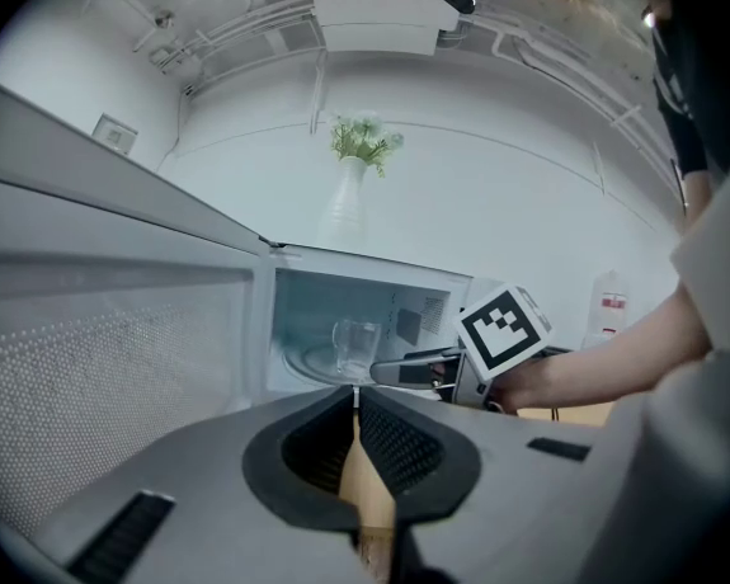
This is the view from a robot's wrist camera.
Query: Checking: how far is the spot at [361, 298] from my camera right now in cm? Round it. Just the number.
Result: 55
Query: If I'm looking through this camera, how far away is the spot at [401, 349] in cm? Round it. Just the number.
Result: 46
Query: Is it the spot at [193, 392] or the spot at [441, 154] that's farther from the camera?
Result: spot at [441, 154]
